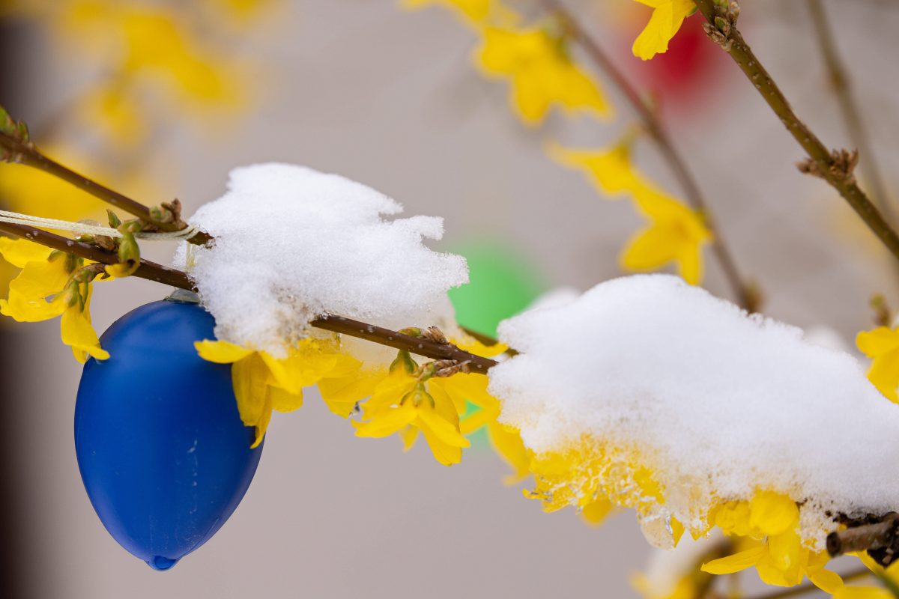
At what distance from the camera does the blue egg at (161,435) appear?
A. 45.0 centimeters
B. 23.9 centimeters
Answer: B
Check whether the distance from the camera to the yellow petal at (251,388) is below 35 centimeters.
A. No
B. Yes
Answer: B
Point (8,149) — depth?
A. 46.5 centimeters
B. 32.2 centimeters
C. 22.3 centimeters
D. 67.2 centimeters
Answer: C
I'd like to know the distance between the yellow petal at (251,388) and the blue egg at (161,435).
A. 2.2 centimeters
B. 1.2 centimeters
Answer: A
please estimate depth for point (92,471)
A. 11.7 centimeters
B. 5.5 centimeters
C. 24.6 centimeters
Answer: C
